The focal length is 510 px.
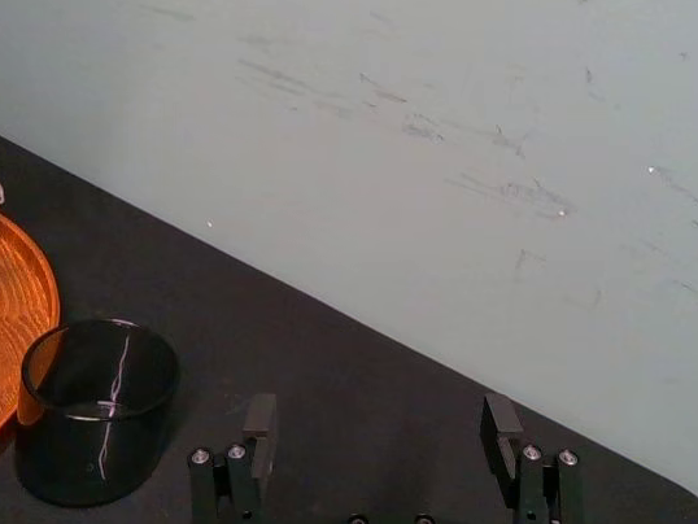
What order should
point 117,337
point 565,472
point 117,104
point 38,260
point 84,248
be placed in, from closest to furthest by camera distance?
point 565,472, point 117,337, point 38,260, point 84,248, point 117,104

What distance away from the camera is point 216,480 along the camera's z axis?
14.7 cm

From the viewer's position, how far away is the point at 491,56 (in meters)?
0.340

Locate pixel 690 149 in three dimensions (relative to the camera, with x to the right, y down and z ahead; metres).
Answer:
(0.219, -0.072, 0.318)

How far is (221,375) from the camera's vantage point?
0.337m

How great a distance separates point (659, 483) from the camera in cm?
39.1

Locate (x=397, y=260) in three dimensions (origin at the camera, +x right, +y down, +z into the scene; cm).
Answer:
(4.0, -0.2, 42.0)

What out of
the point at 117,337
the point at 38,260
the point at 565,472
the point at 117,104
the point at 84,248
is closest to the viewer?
the point at 565,472

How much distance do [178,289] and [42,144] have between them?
0.238 metres

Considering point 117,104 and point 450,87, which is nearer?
point 450,87

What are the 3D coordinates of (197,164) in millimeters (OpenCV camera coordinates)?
(-133, -86, 451)

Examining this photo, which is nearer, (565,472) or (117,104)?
(565,472)

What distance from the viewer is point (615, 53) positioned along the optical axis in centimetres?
31.4

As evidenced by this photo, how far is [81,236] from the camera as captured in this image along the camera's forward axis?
0.416 m

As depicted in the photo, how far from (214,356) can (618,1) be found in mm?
344

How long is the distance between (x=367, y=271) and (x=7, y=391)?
0.261 meters

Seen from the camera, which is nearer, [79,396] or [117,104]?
[79,396]

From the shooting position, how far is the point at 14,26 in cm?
46.5

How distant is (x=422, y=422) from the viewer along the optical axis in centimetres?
36.5

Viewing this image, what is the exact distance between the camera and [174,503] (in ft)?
0.827

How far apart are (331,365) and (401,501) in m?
0.116

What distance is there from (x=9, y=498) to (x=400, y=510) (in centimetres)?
19.5

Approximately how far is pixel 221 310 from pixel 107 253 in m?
0.104
